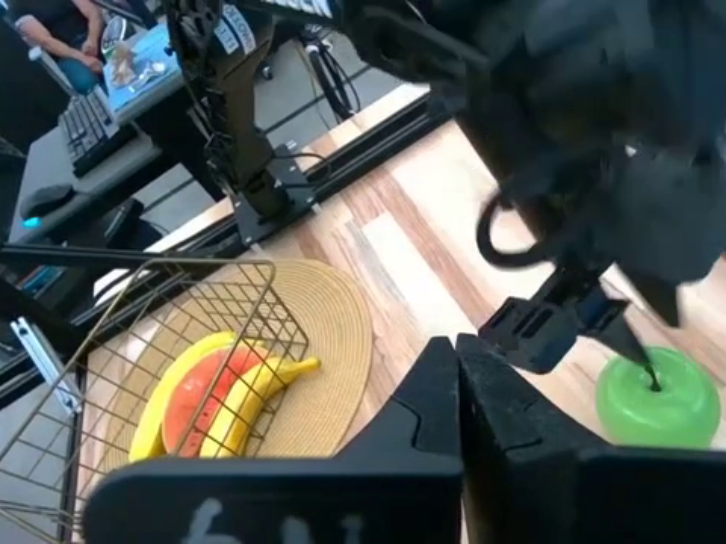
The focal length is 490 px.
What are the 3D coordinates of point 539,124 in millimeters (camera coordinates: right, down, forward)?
(81, -68, 219)

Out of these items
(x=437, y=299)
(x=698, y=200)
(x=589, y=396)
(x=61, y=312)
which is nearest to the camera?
(x=698, y=200)

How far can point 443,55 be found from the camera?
0.216m

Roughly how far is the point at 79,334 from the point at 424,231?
542 mm

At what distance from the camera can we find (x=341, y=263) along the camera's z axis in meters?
0.652

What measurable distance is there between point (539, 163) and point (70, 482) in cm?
65.2

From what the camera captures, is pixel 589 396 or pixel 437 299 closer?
pixel 589 396

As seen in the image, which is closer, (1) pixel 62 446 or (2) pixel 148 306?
(1) pixel 62 446

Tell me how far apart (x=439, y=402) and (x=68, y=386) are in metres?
0.771

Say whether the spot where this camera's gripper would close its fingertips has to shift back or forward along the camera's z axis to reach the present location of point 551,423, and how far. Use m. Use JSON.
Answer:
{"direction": "back", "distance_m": 0.043}

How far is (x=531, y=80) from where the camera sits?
210mm

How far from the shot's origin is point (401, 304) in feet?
1.832

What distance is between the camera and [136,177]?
105.0 centimetres

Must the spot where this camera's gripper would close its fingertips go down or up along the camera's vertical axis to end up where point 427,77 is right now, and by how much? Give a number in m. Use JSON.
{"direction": "up", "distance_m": 0.112}

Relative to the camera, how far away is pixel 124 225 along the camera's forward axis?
1602 millimetres

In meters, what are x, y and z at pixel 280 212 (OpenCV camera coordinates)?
(-0.122, -0.090, 0.749)

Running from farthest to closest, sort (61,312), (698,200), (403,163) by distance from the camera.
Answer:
1. (61,312)
2. (403,163)
3. (698,200)

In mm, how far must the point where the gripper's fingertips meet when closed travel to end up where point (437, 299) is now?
436

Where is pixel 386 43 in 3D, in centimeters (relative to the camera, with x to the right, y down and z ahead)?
(1.2, -11.0, 23.4)

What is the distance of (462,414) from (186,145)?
1087 millimetres

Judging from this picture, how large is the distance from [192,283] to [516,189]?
2.026 ft

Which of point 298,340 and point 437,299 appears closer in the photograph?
point 437,299

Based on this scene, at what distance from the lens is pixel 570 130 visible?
207mm

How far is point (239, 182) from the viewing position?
2.229 ft

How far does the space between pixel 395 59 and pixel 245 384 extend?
393 mm

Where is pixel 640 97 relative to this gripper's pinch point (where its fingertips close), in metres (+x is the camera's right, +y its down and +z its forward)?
(0.084, -0.084, 0.065)

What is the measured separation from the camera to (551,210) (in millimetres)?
259
